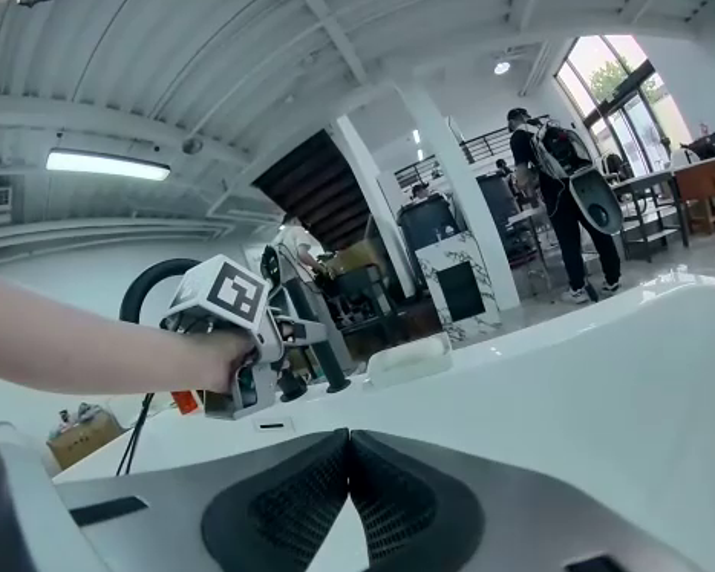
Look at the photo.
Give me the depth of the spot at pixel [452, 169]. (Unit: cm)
300.2 cm.

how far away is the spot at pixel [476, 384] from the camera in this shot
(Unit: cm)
Looks like 32.9 cm.

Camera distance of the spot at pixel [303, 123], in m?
Somewhere near 3.549 m.

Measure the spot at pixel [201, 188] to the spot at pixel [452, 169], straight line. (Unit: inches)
Around 181.4 in.

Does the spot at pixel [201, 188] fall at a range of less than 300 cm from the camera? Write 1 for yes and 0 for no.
0

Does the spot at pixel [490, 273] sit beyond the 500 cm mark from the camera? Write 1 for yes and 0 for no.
0

